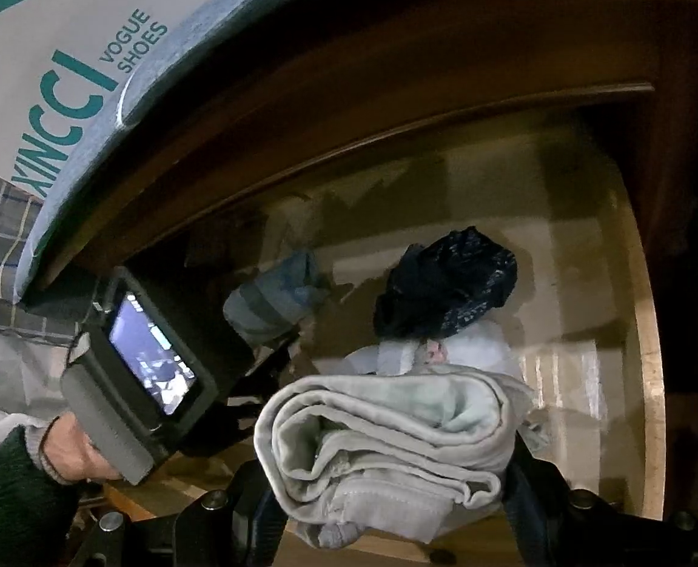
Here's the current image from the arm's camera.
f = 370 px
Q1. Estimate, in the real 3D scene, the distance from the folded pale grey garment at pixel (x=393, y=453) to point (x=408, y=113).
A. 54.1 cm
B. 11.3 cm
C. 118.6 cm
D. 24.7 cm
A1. B

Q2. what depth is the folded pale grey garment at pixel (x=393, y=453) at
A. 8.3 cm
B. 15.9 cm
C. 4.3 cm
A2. A

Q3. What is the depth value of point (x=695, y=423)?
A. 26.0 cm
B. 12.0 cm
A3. A

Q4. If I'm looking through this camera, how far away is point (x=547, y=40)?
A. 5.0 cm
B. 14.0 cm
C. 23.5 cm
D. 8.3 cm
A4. D

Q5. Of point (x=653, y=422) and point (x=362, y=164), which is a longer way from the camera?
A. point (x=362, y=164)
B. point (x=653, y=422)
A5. A

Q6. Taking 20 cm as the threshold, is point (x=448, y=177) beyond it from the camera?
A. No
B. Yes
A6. B

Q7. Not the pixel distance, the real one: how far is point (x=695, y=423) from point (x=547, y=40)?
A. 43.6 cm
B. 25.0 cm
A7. A

